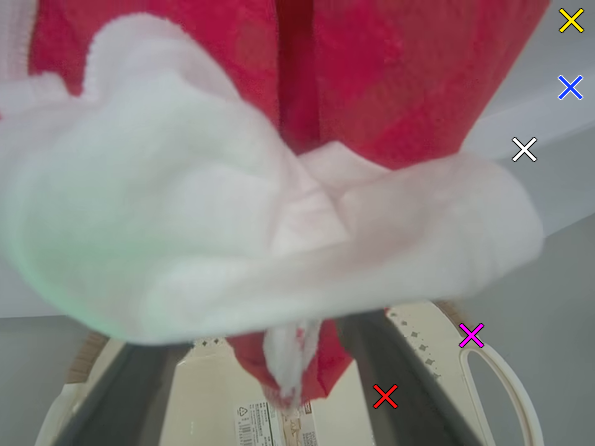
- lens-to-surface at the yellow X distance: 0.112 m
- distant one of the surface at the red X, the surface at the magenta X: the surface at the magenta X
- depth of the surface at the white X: 0.146 m
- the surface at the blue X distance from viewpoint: 0.134 m
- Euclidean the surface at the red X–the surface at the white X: 0.138 m
